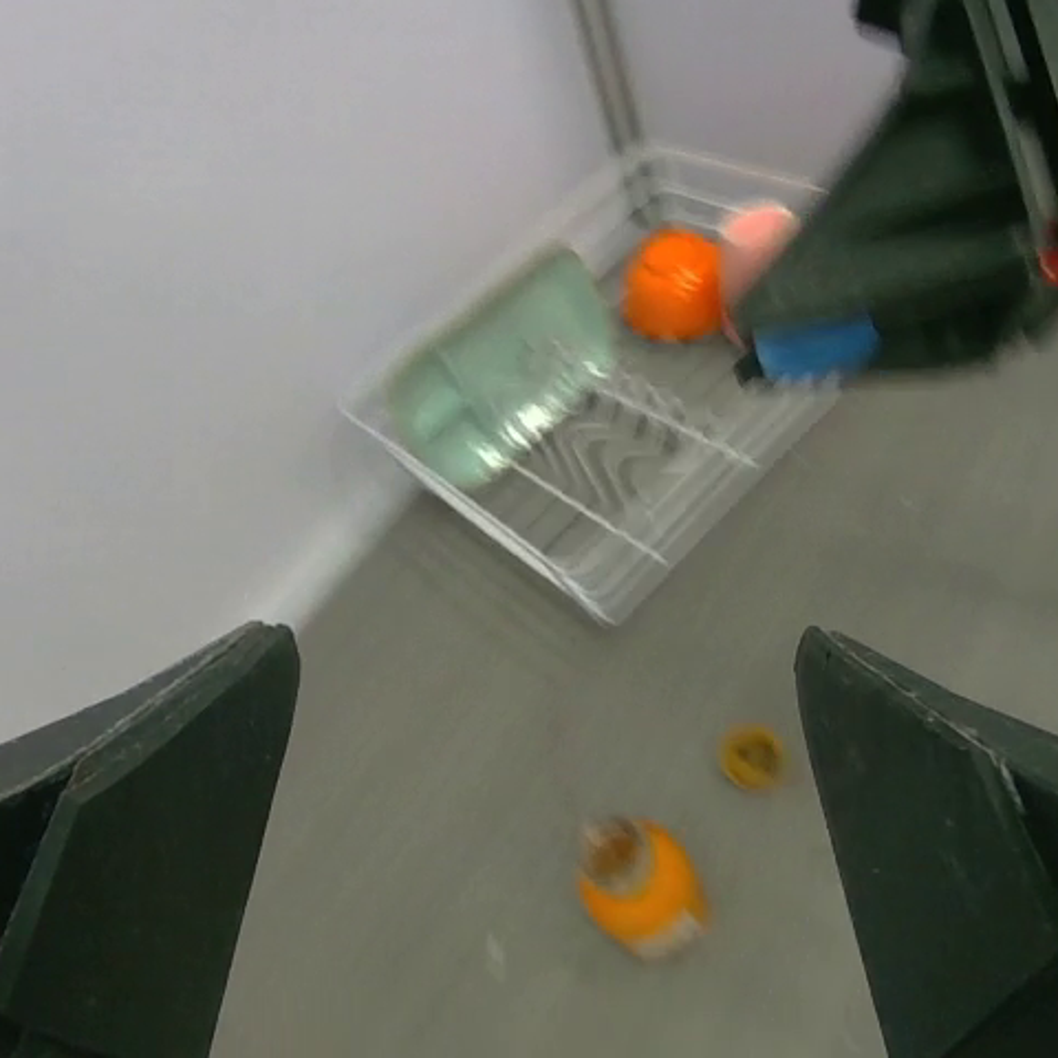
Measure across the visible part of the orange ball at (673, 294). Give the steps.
True span ≈ 10.1 cm
Edge pixels: (673, 230), (673, 340)
Apparent span = 340 - 230 = 110 px
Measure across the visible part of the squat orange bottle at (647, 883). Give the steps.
True span ≈ 6.2 cm
Edge pixels: (586, 904), (692, 869)
Apparent span = √((692 - 586)² + (904 - 869)²) = 112 px
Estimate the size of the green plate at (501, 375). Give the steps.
True span ≈ 22.0 cm
Edge pixels: (409, 447), (603, 302)
Apparent span = √((603 - 409)² + (447 - 302)²) = 242 px
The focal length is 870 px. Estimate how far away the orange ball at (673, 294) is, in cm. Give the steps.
Depth = focal length × true span / apparent span = 870 × 10.1 / 110 = 79.9 cm
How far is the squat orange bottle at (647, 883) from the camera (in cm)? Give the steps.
Depth = focal length × true span / apparent span = 870 × 6.2 / 112 = 48.2 cm
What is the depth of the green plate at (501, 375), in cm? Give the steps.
Depth = focal length × true span / apparent span = 870 × 22.0 / 242 = 79.1 cm
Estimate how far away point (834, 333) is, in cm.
26.3
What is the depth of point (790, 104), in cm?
79.1
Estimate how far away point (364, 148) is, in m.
0.70
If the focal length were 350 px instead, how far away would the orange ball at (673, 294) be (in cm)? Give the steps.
Depth = focal length × true span / apparent span = 350 × 10.1 / 110 = 32.1 cm
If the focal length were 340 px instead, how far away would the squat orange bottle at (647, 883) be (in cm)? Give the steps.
Depth = focal length × true span / apparent span = 340 × 6.2 / 112 = 18.8 cm
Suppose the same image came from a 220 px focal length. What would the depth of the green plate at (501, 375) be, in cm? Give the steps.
Depth = focal length × true span / apparent span = 220 × 22.0 / 242 = 20.0 cm
